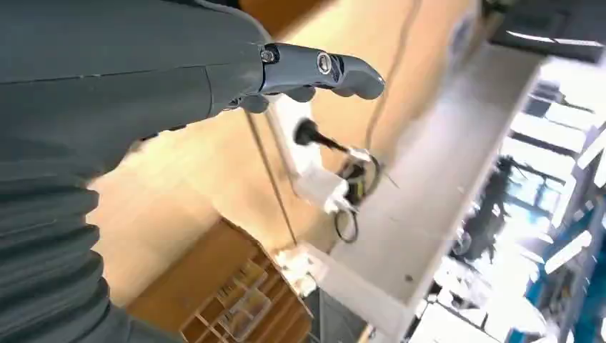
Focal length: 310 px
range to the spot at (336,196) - 46.0 cm.
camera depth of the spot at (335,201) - 46.7 cm.
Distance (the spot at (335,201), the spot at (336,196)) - 1.0 cm.
